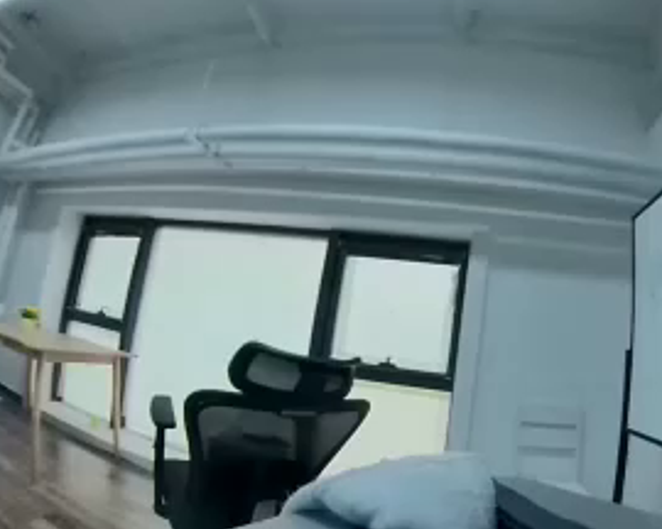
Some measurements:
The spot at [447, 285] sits 2.25 m from the camera.
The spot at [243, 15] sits 2.73 m from the camera.
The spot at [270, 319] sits 2.61 m from the camera.
